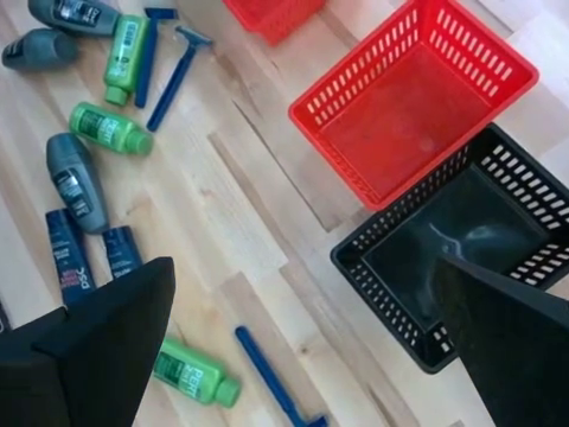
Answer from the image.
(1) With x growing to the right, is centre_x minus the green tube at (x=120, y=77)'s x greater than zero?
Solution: yes
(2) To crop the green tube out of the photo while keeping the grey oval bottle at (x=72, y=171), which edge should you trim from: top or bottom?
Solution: top
